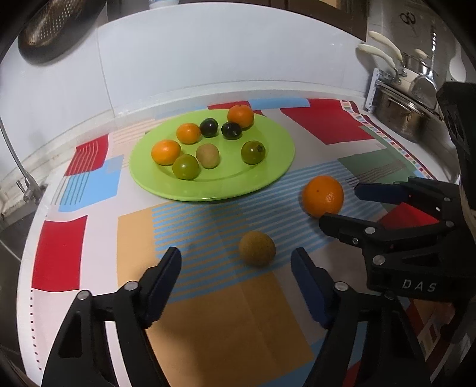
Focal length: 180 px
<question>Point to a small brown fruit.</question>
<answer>(x=256, y=248)</answer>
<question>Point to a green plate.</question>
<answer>(x=277, y=167)</answer>
